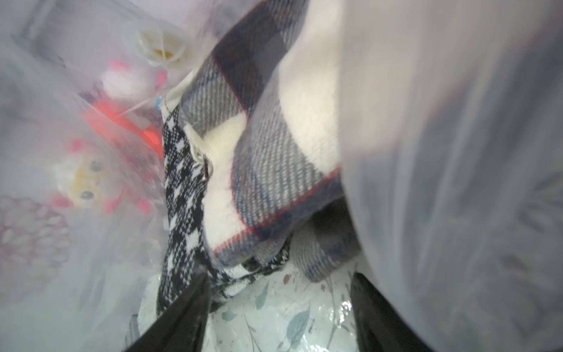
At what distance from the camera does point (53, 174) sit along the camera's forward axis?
1.372 ft

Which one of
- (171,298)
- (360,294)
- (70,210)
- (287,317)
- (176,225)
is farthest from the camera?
(70,210)

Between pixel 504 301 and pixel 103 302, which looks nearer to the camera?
pixel 504 301

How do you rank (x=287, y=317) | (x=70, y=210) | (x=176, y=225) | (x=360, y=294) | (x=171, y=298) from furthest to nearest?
(x=70, y=210), (x=176, y=225), (x=171, y=298), (x=287, y=317), (x=360, y=294)

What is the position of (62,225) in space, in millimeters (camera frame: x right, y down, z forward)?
(-488, 102, 449)

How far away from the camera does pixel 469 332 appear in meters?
0.082

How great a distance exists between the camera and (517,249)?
7.9cm

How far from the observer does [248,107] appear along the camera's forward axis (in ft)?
0.525

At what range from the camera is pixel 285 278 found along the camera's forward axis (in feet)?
0.543

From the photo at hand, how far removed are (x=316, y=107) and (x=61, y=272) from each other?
0.687 meters

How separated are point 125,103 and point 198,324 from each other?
550 millimetres

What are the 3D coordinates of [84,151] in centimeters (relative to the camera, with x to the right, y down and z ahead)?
(-42.5, -5.0, 43.1)

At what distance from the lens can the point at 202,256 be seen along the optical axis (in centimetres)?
17.7

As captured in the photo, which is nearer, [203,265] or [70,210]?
[203,265]

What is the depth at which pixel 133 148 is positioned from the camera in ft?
1.624

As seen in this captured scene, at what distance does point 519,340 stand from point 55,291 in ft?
2.462

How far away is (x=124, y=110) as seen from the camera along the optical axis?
1.548 ft

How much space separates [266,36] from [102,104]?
1.718ft

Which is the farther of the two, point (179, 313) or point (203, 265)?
point (203, 265)

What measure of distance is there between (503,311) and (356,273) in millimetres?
52

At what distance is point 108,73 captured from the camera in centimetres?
44.5

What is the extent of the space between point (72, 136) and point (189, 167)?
382 millimetres

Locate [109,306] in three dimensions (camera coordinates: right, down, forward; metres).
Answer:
(-0.440, 0.311, 0.519)
